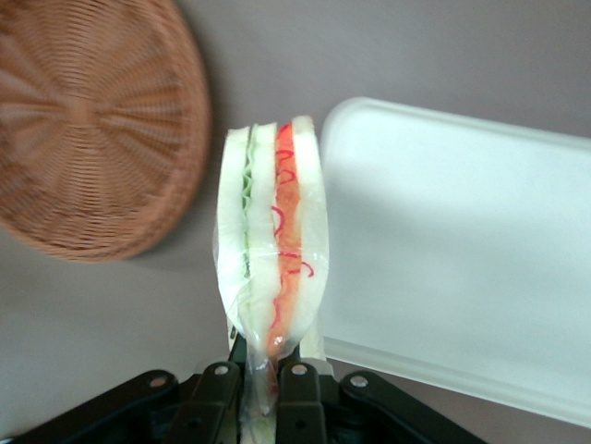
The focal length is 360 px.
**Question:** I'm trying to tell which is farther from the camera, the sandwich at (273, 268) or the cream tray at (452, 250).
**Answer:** The cream tray is the farther one.

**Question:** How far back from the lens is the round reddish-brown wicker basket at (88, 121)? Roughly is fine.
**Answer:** Close to 36 centimetres.

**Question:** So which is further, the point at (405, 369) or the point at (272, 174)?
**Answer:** It would be the point at (405, 369).

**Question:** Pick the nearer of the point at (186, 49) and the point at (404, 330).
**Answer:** The point at (186, 49) is nearer.

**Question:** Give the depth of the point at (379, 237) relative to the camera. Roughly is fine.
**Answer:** 35 centimetres, roughly.

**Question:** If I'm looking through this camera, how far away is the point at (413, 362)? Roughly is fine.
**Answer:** Its depth is about 38 centimetres.

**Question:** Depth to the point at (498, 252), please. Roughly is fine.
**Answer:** I'd say 34 centimetres.

